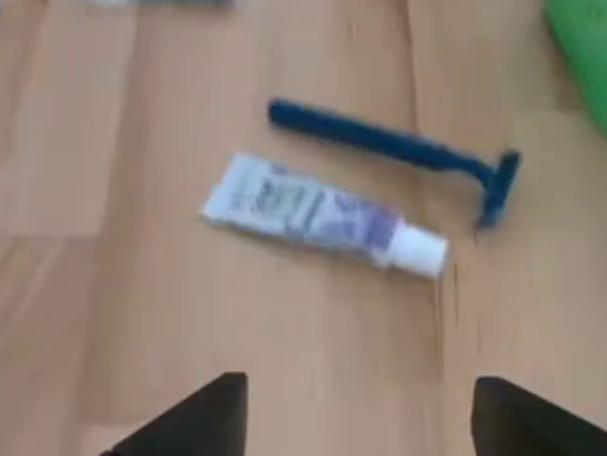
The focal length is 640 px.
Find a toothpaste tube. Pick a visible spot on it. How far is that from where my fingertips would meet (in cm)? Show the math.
Where the fingertips would meet: pixel (375, 397), depth ≈ 10.9 cm
Toothpaste tube: pixel (269, 200), depth ≈ 26.5 cm
Ahead = object depth - fingertip depth = 26.5 - 10.9 = 15.6 cm
Right of the fingertips ≈ -2.9 cm
Down from the fingertips ≈ -5.6 cm
Distance = √(ahead² + right² + down²) = √(15.6² + (-2.9)² + (-5.6)²) = 16.8 cm
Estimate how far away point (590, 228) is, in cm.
28.2
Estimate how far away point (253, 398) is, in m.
0.237
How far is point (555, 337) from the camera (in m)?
0.258
